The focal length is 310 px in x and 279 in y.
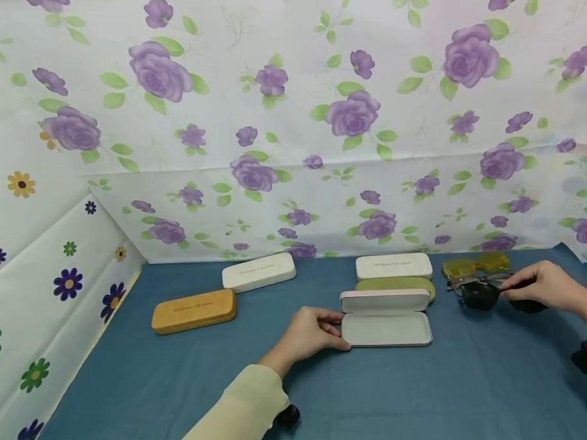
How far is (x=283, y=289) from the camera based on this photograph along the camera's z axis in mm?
696

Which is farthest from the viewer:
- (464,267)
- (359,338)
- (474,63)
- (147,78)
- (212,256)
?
(212,256)

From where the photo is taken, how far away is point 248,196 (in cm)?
62.5

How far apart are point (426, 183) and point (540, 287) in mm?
271

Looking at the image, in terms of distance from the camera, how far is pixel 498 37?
40.6cm

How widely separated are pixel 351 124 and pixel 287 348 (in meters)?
0.413

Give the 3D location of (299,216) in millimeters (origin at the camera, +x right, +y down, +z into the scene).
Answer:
(14, -9, 645)

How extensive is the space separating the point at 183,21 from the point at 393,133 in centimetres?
34.9

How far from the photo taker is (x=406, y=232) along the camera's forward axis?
66.5 centimetres

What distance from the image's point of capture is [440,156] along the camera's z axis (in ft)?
1.755

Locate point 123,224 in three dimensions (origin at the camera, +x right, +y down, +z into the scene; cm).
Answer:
(-35.4, 1.1, 70.9)

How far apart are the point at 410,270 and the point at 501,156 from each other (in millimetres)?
301

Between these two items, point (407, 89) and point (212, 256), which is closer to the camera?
point (407, 89)

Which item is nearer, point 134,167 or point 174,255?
point 134,167

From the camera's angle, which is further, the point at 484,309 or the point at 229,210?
the point at 229,210

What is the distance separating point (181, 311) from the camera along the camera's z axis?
0.662 metres

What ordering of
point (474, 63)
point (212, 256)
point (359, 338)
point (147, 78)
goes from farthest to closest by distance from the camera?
point (212, 256), point (359, 338), point (147, 78), point (474, 63)

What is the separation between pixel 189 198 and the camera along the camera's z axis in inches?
25.06

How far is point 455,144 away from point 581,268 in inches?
17.08

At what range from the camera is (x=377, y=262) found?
0.677 m

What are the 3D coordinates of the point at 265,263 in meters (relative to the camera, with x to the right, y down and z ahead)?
(-0.062, 0.110, 0.729)

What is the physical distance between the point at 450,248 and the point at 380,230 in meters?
0.188

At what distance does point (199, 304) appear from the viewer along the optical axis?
67.2 cm
